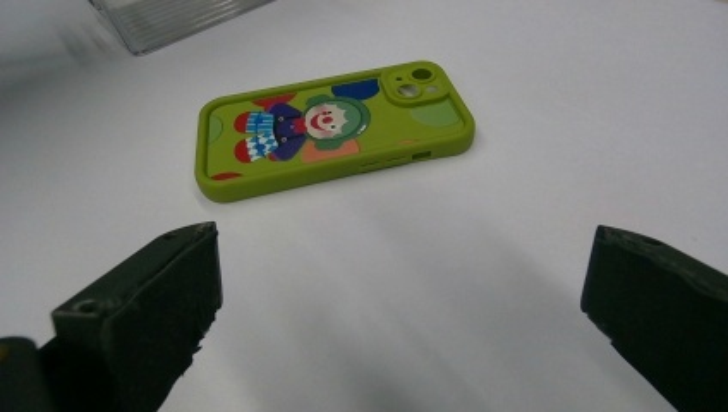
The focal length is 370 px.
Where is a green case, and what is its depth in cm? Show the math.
Pixel: (289, 136)
Opposite edges: (197, 155), (463, 102)
Span in the image = √((463 − 197)² + (155 − 102)²) = 271 px
Physical span ≈ 14.9 cm
Depth = focal length × physical span ÷ span in the image = 370 × 14.9 ÷ 271 = 20.3 cm
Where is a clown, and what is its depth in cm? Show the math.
Pixel: (332, 122)
Opposite edges: (252, 135), (367, 119)
Span in the image = √((367 − 252)² + (135 − 119)²) = 116 px
Physical span ≈ 6.5 cm
Depth = focal length × physical span ÷ span in the image = 370 × 6.5 ÷ 116 = 20.7 cm
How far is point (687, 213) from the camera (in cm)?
17.2
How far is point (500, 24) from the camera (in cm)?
28.5
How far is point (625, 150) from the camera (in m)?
0.199
